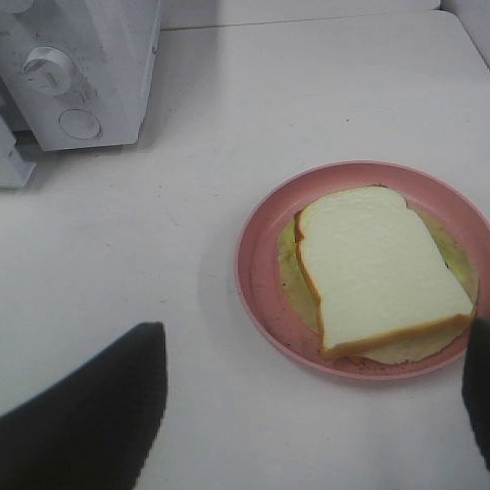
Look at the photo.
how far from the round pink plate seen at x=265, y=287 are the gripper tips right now 0.293 meters
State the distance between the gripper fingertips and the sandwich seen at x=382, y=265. 0.257 meters
